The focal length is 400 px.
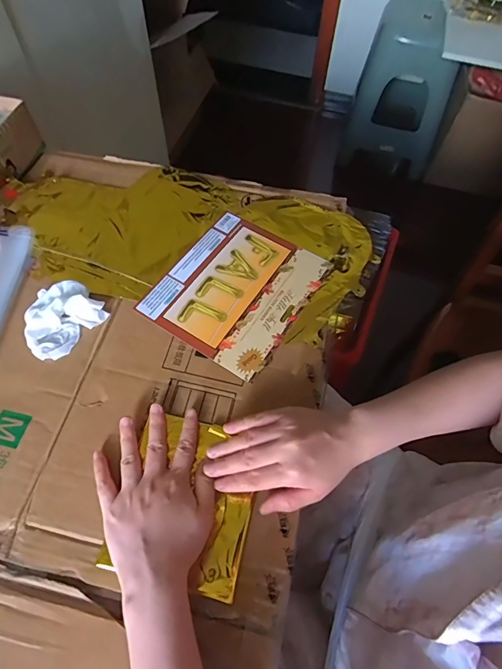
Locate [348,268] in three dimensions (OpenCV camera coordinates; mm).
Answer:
(125, -85, 511)

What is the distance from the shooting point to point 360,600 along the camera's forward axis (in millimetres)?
383

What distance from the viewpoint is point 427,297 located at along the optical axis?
5.618 feet

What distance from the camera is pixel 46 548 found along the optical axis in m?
0.35

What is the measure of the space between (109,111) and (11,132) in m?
0.96

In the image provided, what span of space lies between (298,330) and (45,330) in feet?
0.93

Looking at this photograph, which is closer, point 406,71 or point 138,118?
point 138,118

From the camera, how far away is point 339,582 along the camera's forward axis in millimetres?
492

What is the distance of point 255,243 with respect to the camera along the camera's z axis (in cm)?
51.8

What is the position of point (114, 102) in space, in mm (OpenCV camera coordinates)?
(-453, -767, 1318)

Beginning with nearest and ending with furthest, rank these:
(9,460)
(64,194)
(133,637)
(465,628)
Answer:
1. (465,628)
2. (133,637)
3. (9,460)
4. (64,194)

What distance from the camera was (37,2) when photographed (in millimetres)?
1123

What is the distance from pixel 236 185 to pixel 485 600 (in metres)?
0.53

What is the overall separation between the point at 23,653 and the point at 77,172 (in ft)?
1.85

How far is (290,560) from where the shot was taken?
14.01 inches

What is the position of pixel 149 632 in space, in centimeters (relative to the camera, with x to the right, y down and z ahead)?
(-7.1, 21.0, 28.0)

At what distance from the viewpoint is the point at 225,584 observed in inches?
13.24

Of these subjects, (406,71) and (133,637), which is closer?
(133,637)

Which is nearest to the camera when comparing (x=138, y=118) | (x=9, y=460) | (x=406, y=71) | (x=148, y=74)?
(x=9, y=460)

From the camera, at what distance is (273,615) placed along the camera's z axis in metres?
0.34

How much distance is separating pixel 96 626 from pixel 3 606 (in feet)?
0.26

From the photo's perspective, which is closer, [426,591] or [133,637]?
[133,637]

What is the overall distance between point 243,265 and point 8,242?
29.6 cm
